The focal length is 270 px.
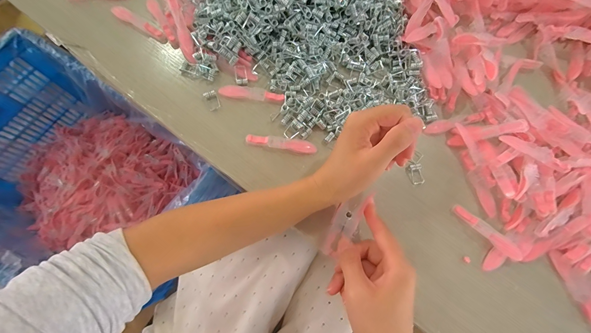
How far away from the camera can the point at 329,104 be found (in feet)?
1.044

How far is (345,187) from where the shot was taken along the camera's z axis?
0.233 meters

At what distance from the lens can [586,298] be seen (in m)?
0.271

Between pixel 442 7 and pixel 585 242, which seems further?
pixel 442 7

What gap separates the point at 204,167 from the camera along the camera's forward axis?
0.664 meters

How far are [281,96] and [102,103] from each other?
0.873 m

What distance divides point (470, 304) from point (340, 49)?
0.319 m

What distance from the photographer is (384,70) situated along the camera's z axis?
0.342m

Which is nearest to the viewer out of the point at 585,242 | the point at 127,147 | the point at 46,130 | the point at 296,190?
the point at 296,190

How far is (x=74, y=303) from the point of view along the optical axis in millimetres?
193

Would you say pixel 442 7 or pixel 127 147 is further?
pixel 127 147

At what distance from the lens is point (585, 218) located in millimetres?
281

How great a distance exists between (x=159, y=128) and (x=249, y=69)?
0.509m

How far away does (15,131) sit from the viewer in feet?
2.826

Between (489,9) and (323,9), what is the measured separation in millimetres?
230

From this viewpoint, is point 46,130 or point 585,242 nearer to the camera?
point 585,242

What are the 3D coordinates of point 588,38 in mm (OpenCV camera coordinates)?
(381, -166, 352)

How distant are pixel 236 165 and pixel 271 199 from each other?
7.5 cm

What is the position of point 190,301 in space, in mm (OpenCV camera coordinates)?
(-144, 185, 370)

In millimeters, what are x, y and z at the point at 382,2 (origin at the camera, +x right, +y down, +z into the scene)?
(109, -206, 341)

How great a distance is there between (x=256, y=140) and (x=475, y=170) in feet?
0.815

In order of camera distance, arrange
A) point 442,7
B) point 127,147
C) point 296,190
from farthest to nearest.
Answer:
point 127,147 > point 442,7 > point 296,190

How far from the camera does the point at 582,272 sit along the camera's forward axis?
27.4cm
